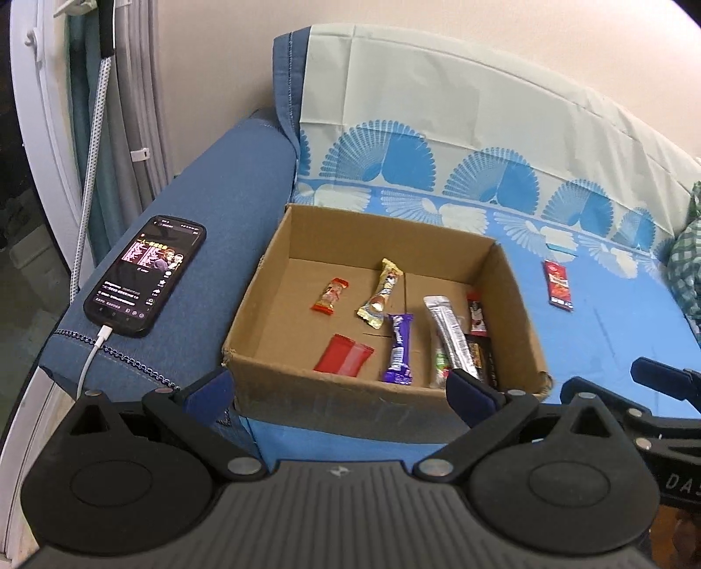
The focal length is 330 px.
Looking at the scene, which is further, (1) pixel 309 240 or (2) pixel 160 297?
(1) pixel 309 240

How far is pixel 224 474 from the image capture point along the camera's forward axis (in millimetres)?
56

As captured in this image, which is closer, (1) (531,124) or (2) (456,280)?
(2) (456,280)

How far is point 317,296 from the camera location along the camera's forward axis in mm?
494

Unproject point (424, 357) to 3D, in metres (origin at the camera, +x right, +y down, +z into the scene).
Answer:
(0.113, 0.089, 0.434)

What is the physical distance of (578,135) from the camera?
62.5 cm

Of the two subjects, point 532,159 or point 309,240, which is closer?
point 309,240

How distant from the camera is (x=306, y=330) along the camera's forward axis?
17.57 inches

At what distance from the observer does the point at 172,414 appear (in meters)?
0.077

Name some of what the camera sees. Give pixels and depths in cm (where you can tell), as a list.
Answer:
- sofa armrest (219, 210): 41.1 cm
- white cable (104, 333)
- phone (147, 276): 28.4 cm

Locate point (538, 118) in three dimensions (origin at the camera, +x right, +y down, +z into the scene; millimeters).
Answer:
(494, -439, 622)

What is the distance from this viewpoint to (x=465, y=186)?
743mm

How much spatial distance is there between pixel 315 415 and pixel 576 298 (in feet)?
2.074

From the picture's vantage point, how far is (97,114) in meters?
0.462

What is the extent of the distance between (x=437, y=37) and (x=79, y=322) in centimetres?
84.2

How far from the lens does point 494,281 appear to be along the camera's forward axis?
18.87 inches

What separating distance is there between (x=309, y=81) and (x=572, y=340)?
77.6 cm

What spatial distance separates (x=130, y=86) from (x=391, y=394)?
0.810m
